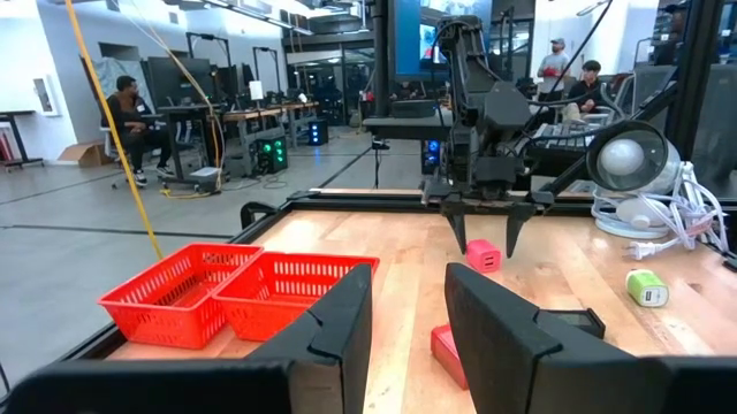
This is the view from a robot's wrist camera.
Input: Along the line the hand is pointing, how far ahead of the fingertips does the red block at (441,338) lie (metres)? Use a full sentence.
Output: Depth-wise, along the approach, the red block at (441,338) lies in front of the fingers by 0.183 m.
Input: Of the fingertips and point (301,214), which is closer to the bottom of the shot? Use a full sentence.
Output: The fingertips are closer to the bottom edge than point (301,214).
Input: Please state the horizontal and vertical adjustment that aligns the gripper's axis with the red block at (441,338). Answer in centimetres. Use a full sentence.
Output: It's 5.3 cm right and 17.0 cm down in the gripper's frame.
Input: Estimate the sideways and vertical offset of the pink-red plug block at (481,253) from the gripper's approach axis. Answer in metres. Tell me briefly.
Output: Move 0.138 m right and 0.171 m down.
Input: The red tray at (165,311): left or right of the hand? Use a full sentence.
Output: From the hand's current position, the red tray at (165,311) is to the left.
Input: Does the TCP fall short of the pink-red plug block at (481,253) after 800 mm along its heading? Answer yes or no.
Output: No
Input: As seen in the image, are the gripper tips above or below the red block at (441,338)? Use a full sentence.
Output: In the image, the gripper tips are above the red block at (441,338).
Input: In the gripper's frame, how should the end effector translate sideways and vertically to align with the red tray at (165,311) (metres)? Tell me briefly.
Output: You'd move 0.206 m left and 0.153 m down.
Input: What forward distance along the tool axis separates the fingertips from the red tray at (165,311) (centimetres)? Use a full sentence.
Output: The approach depth from the fingertips to the red tray at (165,311) is about 19.9 cm.
